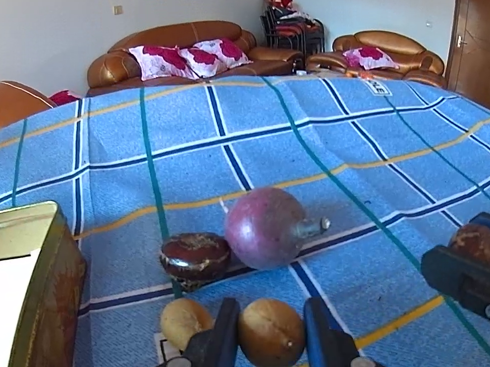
[request] Moving straight from the camera at a steady speed, which of the purple round fruit located at 265,228 or the small tan fruit located at 271,340 would be reached sooner?
[reply] the small tan fruit
[request] If I tell someone to run a cable straight from the camera to one object, which needs less cable, the purple round fruit located at 265,228 or the small tan fruit located at 271,340?
[reply] the small tan fruit
